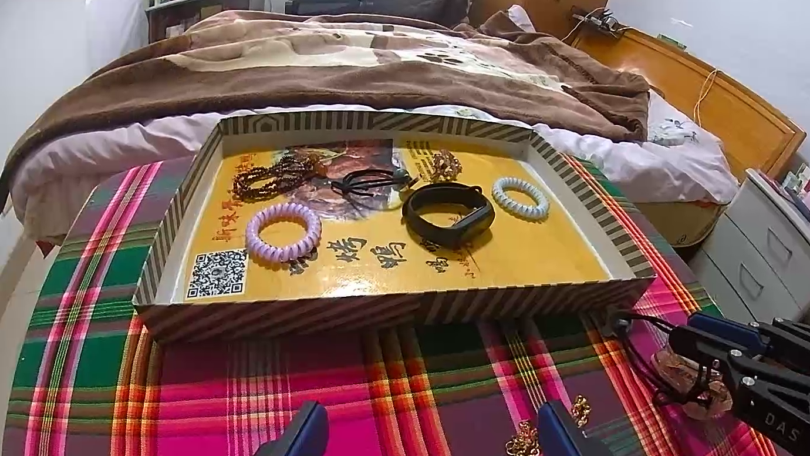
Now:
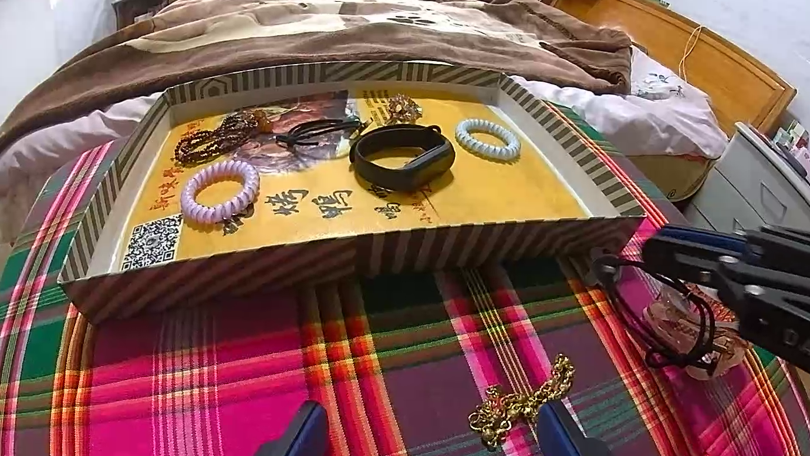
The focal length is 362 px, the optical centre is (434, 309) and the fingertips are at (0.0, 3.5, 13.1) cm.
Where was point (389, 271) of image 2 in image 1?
[441, 321]
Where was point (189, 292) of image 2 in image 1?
[264, 327]
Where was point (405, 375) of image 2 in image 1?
[454, 409]
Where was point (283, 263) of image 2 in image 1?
[356, 311]
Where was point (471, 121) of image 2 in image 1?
[505, 179]
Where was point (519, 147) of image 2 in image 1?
[548, 207]
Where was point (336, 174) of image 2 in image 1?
[389, 225]
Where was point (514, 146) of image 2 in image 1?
[544, 206]
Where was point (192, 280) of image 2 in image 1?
[270, 317]
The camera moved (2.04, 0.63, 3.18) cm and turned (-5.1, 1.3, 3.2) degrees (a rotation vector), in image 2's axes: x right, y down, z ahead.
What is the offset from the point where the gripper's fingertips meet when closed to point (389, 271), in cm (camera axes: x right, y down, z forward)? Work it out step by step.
In image 1: (441, 321)
Lens distortion: small
Without the rotation = (441, 321) rotated by (5.1, -1.3, -3.2) degrees = (433, 289)
Parallax in x = 433 - 389 = 44 px
Pixels from centre = 433 - 434 = -1 px
Depth = (focal length * move right - pixels from centre * move ahead) / parallax = (362 * 2.04 - (-1) * 3.18) / 44 = (738.48 - (-3.18)) / 44 = 741.66 / 44 = 16.9 cm
Right of the camera = (x - centre x) * depth / focal length = (389 - 434) * 16.9 / 362 = -2.1 cm
Down from the camera = (y - centre y) * depth / focal length = (271 - 309) * 16.9 / 362 = -1.8 cm
Offset = (right, down, depth) - fingertips = (-2.1, -1.8, 16.9) - (0.0, 3.5, 13.1) = (-2.1, -5.3, 3.8) cm
Is that point where the fingertips would close? no
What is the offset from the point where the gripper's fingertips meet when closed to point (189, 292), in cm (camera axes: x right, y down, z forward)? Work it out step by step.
In image 1: (264, 327)
Lens distortion: too large to triangulate
Depth: about 13.1 cm
Right of the camera: about -10.7 cm
Down from the camera: about -0.7 cm
Offset = (right, down, depth) - fingertips = (-10.7, -0.7, 13.1) - (0.0, 3.5, 13.1) = (-10.7, -4.2, 0.0) cm
Is that point where the fingertips would close? no
